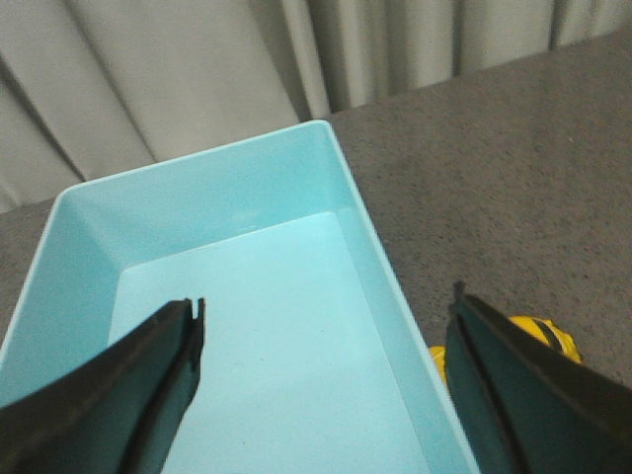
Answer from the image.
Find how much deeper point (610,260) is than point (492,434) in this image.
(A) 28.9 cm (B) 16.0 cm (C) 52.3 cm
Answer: (A)
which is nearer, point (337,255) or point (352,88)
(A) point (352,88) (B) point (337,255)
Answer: (B)
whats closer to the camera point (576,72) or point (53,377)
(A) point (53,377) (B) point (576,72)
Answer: (A)
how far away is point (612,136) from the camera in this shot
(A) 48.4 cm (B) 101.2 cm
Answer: (A)
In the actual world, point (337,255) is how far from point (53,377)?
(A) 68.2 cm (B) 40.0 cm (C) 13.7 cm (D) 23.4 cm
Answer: (D)
